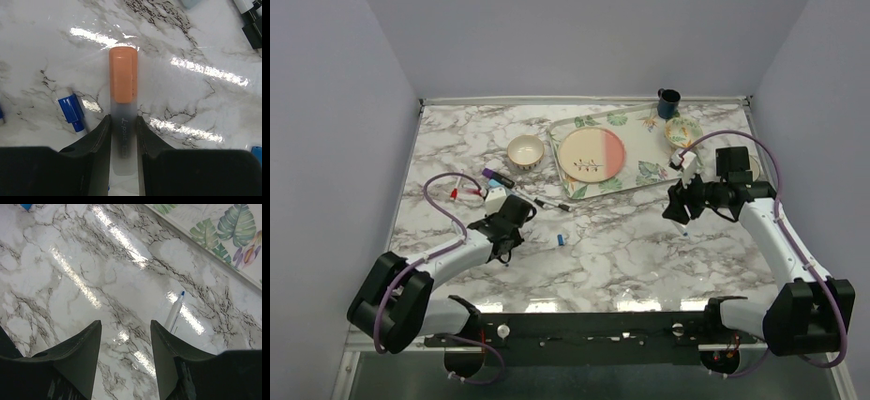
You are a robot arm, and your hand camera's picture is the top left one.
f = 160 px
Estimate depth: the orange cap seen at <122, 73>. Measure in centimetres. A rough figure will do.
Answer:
About 12cm
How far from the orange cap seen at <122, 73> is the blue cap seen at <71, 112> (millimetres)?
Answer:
About 56mm
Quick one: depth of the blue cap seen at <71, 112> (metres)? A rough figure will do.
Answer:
About 0.14m
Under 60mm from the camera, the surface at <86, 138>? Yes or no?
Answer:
No
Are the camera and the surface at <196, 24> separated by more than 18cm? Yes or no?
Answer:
No
